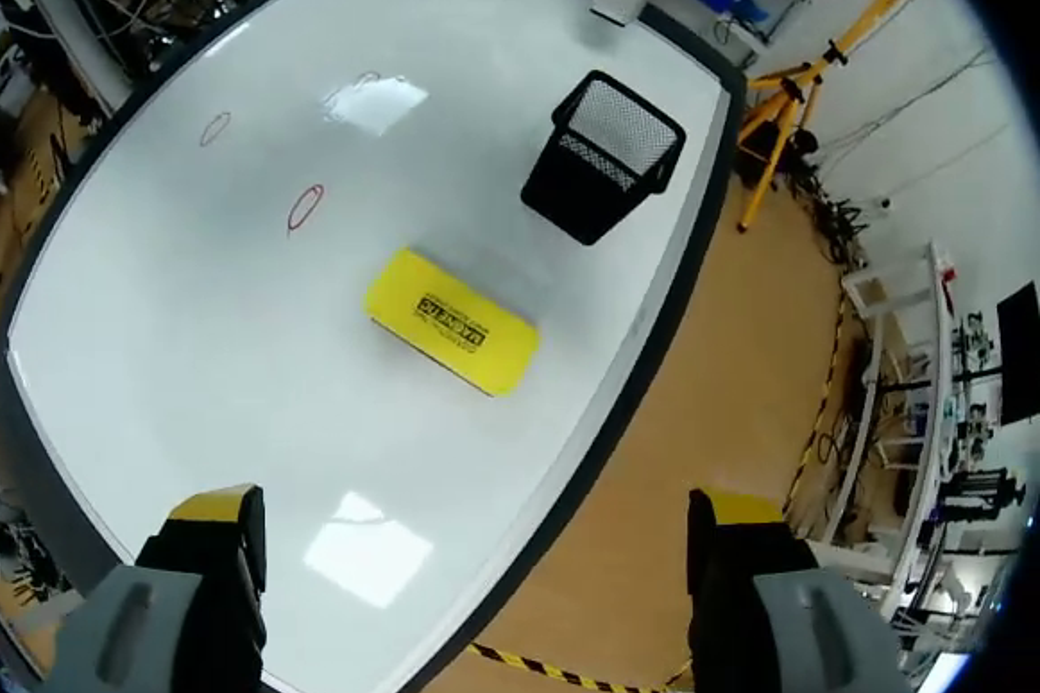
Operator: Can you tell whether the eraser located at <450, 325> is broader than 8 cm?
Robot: No.
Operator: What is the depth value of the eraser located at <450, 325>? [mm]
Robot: 232 mm.
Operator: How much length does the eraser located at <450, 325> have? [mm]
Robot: 111 mm.
